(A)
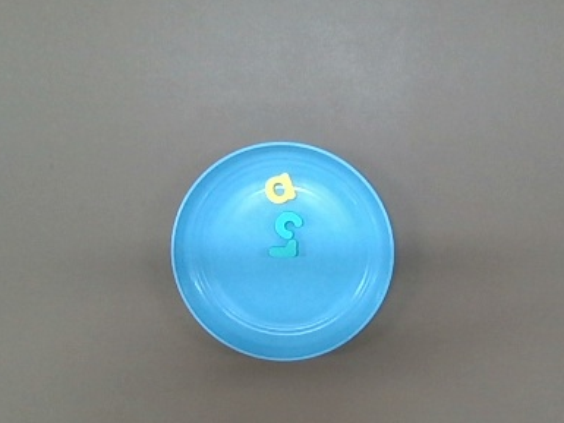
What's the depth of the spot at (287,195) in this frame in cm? 51.5
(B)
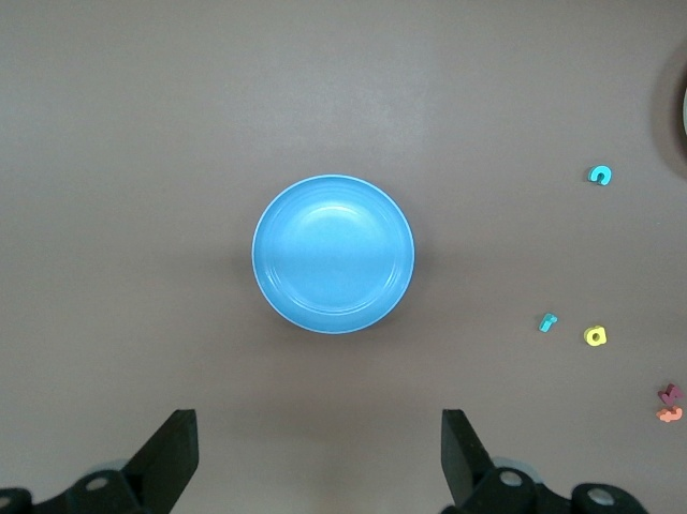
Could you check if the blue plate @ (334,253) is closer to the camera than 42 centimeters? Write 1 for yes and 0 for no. 0
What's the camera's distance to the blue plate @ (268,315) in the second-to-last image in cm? 52.7
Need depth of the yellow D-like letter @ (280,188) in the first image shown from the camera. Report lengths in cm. 51.5
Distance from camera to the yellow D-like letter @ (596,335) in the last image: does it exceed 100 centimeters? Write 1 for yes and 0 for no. 0
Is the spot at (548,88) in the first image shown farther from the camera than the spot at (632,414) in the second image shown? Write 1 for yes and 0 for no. 0
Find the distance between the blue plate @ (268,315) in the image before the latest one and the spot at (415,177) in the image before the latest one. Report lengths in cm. 18.5
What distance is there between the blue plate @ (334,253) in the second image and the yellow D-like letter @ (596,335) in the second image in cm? 37.0
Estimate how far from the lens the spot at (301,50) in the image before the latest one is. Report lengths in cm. 50.6
